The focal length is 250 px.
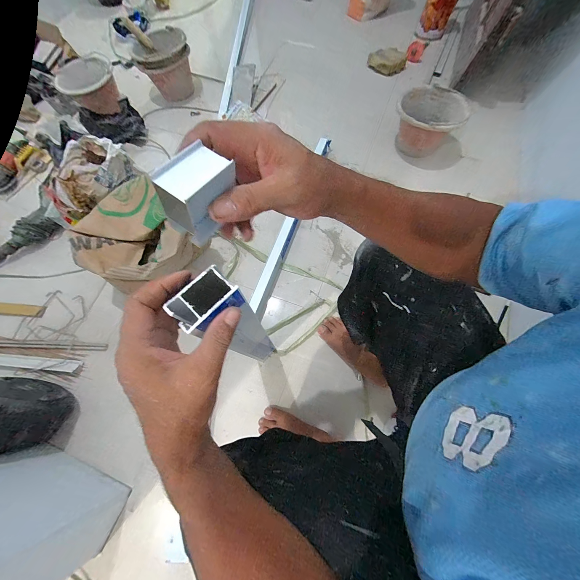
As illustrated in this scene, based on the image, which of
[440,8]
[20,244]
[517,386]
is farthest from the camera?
[440,8]

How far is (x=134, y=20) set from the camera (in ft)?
4.437

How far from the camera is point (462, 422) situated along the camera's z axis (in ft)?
0.861

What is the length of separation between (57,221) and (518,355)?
1.264 meters

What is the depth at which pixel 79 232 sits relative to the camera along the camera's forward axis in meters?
0.658

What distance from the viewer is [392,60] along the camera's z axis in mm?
1214

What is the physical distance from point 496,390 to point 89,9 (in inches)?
106.87

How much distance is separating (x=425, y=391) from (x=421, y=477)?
165mm

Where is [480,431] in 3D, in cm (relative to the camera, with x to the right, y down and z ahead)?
(18.1, 13.5, 23.4)

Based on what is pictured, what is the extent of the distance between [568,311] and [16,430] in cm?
102.2

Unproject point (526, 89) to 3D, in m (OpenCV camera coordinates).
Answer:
(1.235, -1.048, 1.282)

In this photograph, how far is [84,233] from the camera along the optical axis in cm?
66.2

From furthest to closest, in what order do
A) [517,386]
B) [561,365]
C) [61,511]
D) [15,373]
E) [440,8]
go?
1. [440,8]
2. [15,373]
3. [61,511]
4. [517,386]
5. [561,365]

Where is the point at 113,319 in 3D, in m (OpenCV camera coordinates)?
(-0.602, 0.101, 0.837)

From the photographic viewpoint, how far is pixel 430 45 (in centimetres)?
126.4

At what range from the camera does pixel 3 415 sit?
1.832 ft

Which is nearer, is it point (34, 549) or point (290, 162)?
point (290, 162)

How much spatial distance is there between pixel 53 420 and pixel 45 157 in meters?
1.133

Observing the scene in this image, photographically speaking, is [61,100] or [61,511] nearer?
[61,511]

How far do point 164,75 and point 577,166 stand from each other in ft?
5.729

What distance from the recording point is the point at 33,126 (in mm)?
1138

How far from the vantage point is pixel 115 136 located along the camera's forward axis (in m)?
1.067

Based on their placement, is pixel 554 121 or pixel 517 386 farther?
pixel 554 121
